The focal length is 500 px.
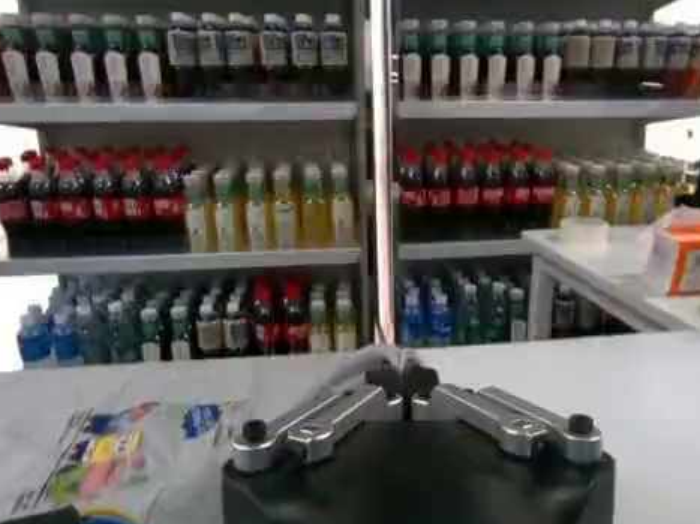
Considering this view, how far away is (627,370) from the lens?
1.619 feet

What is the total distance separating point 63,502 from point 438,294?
1.11 metres

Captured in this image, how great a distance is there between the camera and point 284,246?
1.28 metres

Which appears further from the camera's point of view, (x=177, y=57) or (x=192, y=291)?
(x=192, y=291)

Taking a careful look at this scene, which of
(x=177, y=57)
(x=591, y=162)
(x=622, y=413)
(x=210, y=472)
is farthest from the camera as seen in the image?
(x=591, y=162)

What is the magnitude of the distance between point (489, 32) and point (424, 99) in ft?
0.75

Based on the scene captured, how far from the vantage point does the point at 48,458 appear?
0.40m

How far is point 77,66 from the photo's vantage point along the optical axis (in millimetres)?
1190

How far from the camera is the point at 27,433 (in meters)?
0.44

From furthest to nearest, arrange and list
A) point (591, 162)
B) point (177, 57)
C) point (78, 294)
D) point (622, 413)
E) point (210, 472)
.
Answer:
point (78, 294), point (591, 162), point (177, 57), point (622, 413), point (210, 472)

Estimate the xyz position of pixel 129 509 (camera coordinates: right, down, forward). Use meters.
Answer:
(-0.149, 0.169, 0.344)

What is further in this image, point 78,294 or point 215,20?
point 78,294

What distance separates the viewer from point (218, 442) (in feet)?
1.35

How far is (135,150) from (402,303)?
856mm

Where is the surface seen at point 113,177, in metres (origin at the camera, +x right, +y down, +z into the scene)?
(-0.569, -0.204, 1.247)

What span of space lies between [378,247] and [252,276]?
1.577 feet

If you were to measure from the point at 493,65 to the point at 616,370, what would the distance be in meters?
0.96

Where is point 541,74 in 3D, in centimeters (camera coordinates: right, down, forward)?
(50.0, -48.8, 125.8)

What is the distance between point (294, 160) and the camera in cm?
158.6

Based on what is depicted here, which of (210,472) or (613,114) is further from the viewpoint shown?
(613,114)

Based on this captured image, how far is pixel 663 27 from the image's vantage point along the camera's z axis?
123.7 cm

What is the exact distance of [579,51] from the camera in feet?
4.06

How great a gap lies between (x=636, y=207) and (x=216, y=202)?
1125 millimetres
